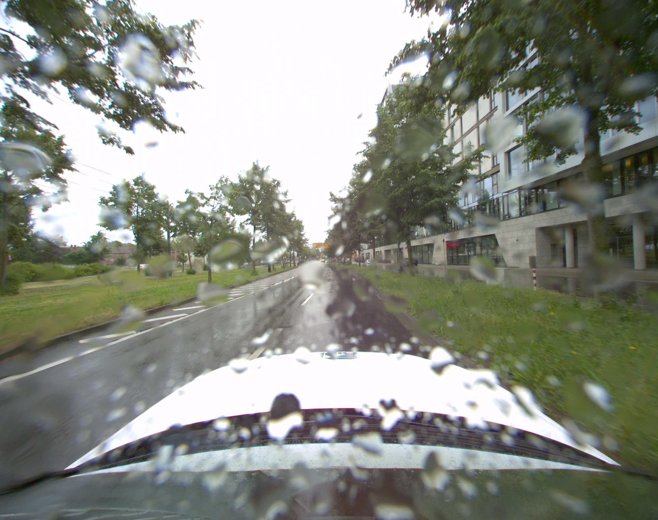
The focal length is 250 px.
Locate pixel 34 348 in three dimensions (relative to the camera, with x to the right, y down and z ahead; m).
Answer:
(-5.27, 1.57, 4.34)

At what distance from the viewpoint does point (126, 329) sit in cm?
605

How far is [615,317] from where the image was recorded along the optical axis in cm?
456

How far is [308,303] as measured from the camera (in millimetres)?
8902

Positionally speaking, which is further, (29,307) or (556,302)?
(29,307)

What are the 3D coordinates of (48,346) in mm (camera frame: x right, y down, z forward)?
(-5225, 1590, 4510)

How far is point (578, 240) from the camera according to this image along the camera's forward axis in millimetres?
19690

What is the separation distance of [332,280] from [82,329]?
243ft

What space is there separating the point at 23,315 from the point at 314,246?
234 ft

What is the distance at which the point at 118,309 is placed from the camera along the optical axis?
7849 mm

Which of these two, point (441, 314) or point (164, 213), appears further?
point (164, 213)

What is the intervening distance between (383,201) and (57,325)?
1316 cm

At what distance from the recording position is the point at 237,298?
10527 mm

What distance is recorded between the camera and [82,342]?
16.9 feet

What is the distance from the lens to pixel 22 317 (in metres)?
7.25

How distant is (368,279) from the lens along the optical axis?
1724 centimetres

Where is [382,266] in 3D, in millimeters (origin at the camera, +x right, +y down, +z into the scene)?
(4765, 754, 24058)

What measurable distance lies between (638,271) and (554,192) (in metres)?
8.53

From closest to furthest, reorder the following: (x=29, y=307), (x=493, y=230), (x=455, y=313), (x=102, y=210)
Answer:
(x=455, y=313) → (x=29, y=307) → (x=102, y=210) → (x=493, y=230)

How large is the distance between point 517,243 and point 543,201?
4.18 metres

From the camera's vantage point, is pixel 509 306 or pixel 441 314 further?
pixel 509 306

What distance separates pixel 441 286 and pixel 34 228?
38.8 m

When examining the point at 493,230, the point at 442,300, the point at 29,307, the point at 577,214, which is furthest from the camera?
the point at 493,230
